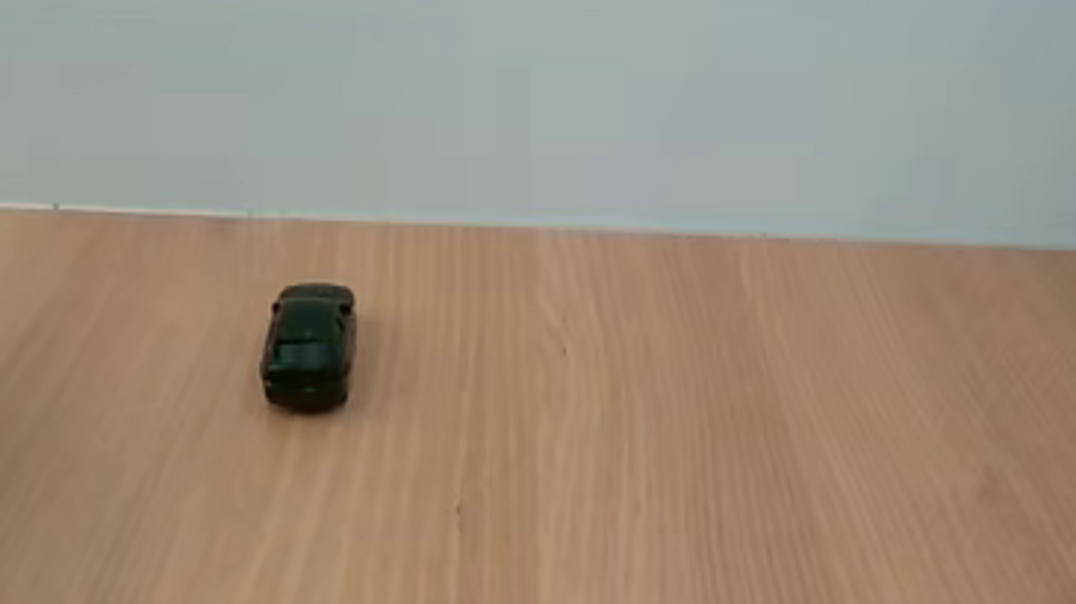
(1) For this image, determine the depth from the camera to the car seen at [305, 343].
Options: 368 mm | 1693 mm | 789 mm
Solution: 368 mm
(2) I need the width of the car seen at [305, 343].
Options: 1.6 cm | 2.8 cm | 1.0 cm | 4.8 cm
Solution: 2.8 cm
